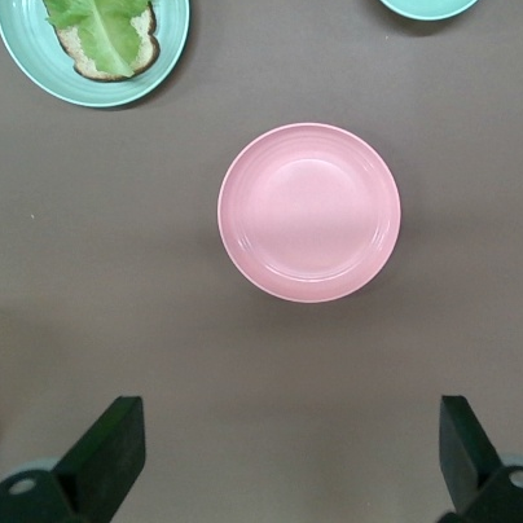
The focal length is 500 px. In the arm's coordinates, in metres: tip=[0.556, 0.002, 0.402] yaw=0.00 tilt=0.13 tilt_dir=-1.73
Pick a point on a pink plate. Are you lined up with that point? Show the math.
Pink plate: pixel (308, 205)
Spot straight below the gripper: (322, 196)
Gap right in the picture ≈ -0.016 m
Gap up in the picture ≈ -0.009 m
Picture right, in the arm's axes = (cos(yaw), sin(yaw)) = (cos(0.00), sin(0.00)) = (1.000, 0.000)
Picture up, in the arm's axes = (-sin(yaw), cos(yaw)) = (0.000, 1.000)
Move = gap right × picture right + gap up × picture up = -0.016 × (1.000, 0.000) + (-0.009) × (0.000, 1.000) = (-0.016, -0.009) m
Target = tip + move = (0.556, 0.002) + (-0.016, -0.009) = (0.540, -0.007) m
Length of the move = √((-0.016)² + (-0.009)²) = 0.018 m
Lined up (within 0.02 m)? 0.018 < 0.02, so yes
